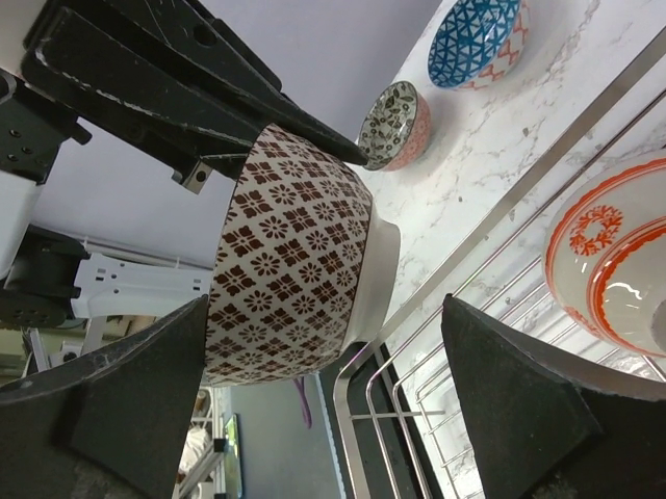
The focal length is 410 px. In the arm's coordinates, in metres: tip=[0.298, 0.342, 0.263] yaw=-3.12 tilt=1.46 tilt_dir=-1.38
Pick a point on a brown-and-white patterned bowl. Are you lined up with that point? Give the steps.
Brown-and-white patterned bowl: at (306, 267)
Where the gripper would land, going straight down: (325, 307)
Gap right in the picture ~ 0.014 m (measured in the arm's xy plane; from this camera angle, the point appears left of the landing spot)
Gap up in the picture ~ 0.007 m
Picture right, in the arm's axes = (cos(yaw), sin(yaw)) = (cos(-3.12), sin(-3.12)) = (-1.000, -0.022)
Picture up, in the arm's axes = (-sin(yaw), cos(yaw)) = (0.022, -1.000)
Move = gap right * picture right + gap up * picture up = 0.014 * (-1.000, -0.022) + 0.007 * (0.022, -1.000) = (-0.014, -0.007) m
New position = tip + move = (0.298, 0.342) + (-0.014, -0.007) = (0.284, 0.335) m
Distance to move = sqrt((-0.014)**2 + (-0.007)**2) = 0.016 m
Lined up (within 0.02 m)? 0.016 < 0.02, so yes
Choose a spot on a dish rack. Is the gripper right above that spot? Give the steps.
Dish rack: at (352, 454)
Where the gripper would land, going straight down: (325, 307)
Gap right in the picture ~ -0.188 m (measured in the arm's xy plane; from this camera angle, the point appears right of the landing spot)
Gap up in the picture ~ -0.041 m
Picture right, in the arm's axes = (cos(yaw), sin(yaw)) = (cos(-3.12), sin(-3.12)) = (-1.000, -0.022)
Picture up, in the arm's axes = (-sin(yaw), cos(yaw)) = (0.022, -1.000)
Move = gap right * picture right + gap up * picture up = -0.188 * (-1.000, -0.022) + (-0.041) * (0.022, -1.000) = (0.187, 0.045) m
New position = tip + move = (0.298, 0.342) + (0.187, 0.045) = (0.485, 0.387) m
Distance to move = sqrt(0.187**2 + 0.045**2) = 0.192 m
Lined up (within 0.02 m)? 0.192 >= 0.02, so no
